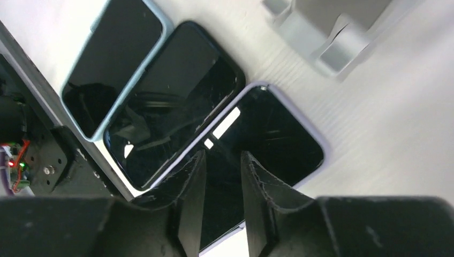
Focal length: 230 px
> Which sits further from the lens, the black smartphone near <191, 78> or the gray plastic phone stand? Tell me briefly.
It's the black smartphone.
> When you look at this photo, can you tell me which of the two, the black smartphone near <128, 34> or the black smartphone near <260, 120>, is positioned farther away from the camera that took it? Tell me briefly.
The black smartphone near <128, 34> is more distant.
